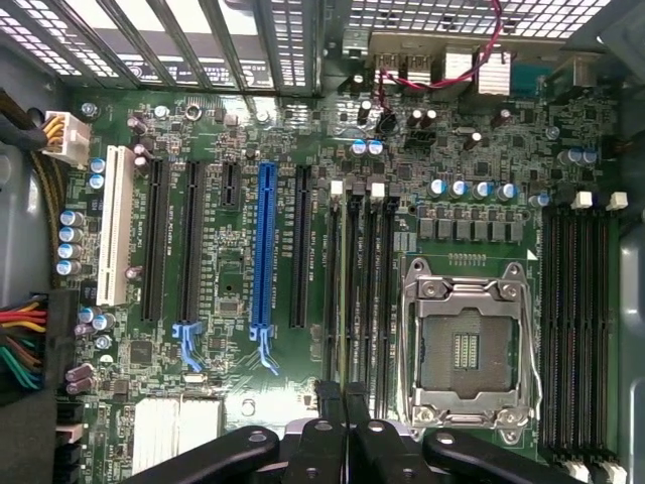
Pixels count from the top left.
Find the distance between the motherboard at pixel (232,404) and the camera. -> Looks like 21.8 cm.
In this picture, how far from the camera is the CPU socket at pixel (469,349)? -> Its depth is about 22.1 cm.
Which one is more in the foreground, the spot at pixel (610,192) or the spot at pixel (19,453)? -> The nearer one is the spot at pixel (19,453).
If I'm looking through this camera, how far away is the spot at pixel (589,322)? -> I'd say 22.5 cm.
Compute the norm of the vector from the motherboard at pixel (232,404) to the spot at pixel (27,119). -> Just about 17.8 cm.
